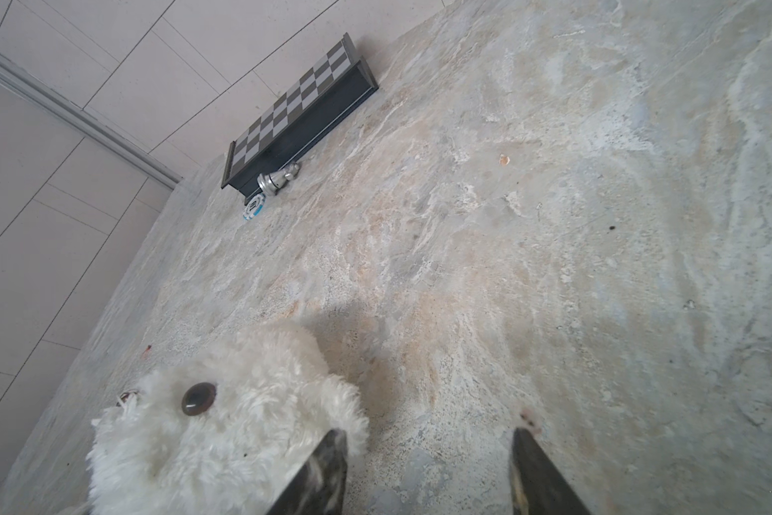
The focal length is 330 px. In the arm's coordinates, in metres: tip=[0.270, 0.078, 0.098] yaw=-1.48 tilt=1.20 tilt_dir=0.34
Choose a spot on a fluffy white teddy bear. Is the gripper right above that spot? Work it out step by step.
Fluffy white teddy bear: pixel (197, 473)
Where the gripper would land: (519, 481)
Offset right in the image ~ -0.143 m
Offset up in the image ~ 0.006 m
Image right, in the arm's axes = (cos(yaw), sin(yaw)) = (cos(-1.48), sin(-1.48)) = (0.091, -0.996)
Image up, in the arm's axes = (-sin(yaw), cos(yaw)) = (0.996, 0.091)
Move = offset right * image right + offset up * image up = -0.143 * (0.091, -0.996) + 0.006 * (0.996, 0.091) = (-0.007, 0.143) m
Goal = tip + move = (0.270, 0.078) + (-0.007, 0.143) = (0.263, 0.221) m
Length of the move = sqrt((-0.007)**2 + 0.143**2) = 0.143 m
Lined up (within 0.02 m)? 0.143 >= 0.02, so no
